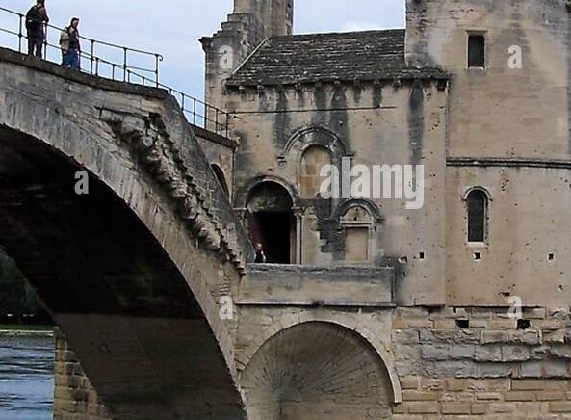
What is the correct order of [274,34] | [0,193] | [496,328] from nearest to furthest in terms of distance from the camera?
1. [0,193]
2. [496,328]
3. [274,34]

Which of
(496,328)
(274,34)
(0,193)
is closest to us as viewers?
(0,193)

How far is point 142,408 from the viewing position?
2550 centimetres

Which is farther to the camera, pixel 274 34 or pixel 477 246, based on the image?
pixel 274 34

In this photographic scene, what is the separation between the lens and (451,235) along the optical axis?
26175 mm

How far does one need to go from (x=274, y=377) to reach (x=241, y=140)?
579 cm

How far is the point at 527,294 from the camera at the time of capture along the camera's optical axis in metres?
25.8

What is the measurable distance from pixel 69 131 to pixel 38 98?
93 centimetres

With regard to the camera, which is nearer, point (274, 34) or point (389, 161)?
point (389, 161)

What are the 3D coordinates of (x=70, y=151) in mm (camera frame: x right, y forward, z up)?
(-3547, 19463, 964)

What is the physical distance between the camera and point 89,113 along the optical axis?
2009 cm

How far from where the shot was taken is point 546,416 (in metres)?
24.9

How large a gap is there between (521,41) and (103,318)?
1123 centimetres

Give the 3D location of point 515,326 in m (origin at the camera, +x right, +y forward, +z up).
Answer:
(5.09, 25.20, -2.57)

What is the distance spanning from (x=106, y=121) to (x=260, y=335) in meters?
6.29

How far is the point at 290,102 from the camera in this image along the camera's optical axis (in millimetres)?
27205

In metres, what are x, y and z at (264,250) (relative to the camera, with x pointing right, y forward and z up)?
(-0.52, 28.95, -1.02)

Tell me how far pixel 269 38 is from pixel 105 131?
1077 centimetres

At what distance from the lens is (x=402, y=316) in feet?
81.7

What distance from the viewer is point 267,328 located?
24419mm

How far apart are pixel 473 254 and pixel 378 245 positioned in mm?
2170

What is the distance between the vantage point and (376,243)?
26361 millimetres
